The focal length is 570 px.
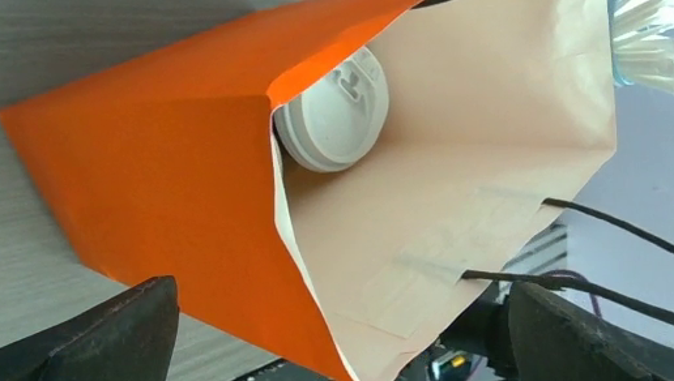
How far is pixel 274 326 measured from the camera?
8.25 inches

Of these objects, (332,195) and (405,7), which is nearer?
(405,7)

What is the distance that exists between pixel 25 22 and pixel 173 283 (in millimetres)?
274

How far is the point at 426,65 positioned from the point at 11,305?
0.300 metres

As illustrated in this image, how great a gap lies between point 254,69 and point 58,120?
143mm

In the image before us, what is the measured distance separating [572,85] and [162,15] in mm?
277

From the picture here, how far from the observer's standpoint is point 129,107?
20.7cm

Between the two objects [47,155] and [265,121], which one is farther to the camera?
[47,155]

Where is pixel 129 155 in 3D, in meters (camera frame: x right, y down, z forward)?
(-0.082, -0.014, 0.227)

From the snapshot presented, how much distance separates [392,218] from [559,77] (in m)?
0.120

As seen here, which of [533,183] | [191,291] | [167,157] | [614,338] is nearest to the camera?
[614,338]

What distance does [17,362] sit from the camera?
0.290 feet

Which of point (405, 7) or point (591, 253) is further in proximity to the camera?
point (591, 253)

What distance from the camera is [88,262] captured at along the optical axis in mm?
363

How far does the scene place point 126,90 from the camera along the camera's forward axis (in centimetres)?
23.6

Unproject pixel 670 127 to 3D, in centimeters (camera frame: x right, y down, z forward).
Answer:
(44.4, -8.4, 74.0)

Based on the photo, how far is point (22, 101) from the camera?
0.329 meters

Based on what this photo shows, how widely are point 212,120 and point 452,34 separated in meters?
0.214

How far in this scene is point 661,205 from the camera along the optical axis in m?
0.764

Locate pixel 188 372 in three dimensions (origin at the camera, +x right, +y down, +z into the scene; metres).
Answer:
(-0.115, 0.142, 0.433)

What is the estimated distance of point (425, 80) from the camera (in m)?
0.371

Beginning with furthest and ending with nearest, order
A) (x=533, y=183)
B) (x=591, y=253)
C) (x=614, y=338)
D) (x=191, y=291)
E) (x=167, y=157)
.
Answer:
(x=591, y=253) → (x=533, y=183) → (x=191, y=291) → (x=167, y=157) → (x=614, y=338)

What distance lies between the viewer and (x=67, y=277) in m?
0.369
